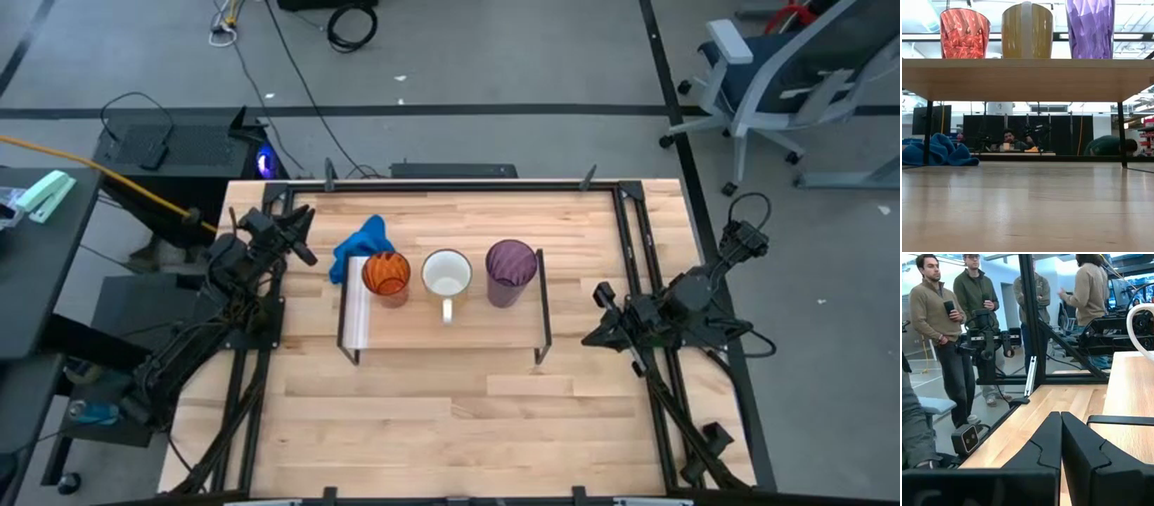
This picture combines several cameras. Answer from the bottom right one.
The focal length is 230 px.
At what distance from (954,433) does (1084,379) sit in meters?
0.488

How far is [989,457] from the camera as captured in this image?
451 millimetres

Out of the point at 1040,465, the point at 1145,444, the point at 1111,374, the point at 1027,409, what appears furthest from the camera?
the point at 1027,409

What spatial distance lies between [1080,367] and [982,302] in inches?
81.12

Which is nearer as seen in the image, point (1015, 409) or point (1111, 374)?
point (1111, 374)

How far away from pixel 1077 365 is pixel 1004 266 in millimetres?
3930

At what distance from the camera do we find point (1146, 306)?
0.294 metres

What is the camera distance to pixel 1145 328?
665 mm

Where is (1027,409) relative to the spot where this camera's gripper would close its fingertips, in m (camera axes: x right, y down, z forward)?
(-0.018, 0.064, 0.542)

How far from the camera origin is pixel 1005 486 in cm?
3.5

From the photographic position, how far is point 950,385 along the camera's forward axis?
214.5cm

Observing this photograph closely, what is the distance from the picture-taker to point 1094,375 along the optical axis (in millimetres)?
779

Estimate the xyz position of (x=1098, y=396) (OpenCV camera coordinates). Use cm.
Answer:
(21.2, 4.9, 66.7)

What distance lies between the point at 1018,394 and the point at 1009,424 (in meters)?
0.255

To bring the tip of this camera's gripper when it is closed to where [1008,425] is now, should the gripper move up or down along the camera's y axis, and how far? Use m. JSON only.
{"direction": "down", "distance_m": 0.094}

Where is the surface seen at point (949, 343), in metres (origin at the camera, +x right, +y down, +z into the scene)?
(-0.700, -0.330, 2.083)

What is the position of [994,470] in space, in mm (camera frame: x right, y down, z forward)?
(-5, 14, 36)

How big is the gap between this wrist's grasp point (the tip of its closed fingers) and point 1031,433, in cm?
42.2

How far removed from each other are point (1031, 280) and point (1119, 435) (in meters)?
0.629

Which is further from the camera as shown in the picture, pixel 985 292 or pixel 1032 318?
pixel 985 292

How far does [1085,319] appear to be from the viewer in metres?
1.995

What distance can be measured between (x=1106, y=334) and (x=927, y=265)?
1852 mm

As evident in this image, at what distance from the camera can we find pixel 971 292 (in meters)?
2.532

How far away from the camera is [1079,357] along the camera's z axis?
768mm

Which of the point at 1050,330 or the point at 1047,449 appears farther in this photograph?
the point at 1050,330

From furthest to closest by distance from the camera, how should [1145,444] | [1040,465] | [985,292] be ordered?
[985,292], [1145,444], [1040,465]

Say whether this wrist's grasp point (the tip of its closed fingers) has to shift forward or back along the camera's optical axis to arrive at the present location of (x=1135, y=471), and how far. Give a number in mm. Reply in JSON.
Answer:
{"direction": "back", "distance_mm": 68}
